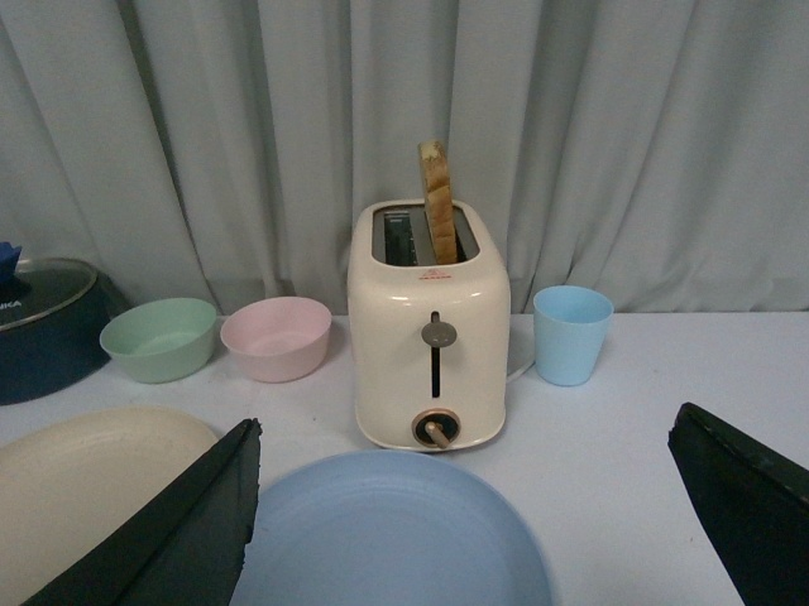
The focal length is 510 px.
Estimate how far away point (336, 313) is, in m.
0.64
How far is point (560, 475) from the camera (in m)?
0.42
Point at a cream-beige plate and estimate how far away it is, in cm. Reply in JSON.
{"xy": [82, 474], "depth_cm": 42.1}
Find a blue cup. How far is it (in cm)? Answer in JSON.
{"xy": [571, 352], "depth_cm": 48.9}
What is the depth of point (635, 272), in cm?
59.1
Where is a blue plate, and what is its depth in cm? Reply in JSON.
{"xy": [369, 527], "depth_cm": 36.9}
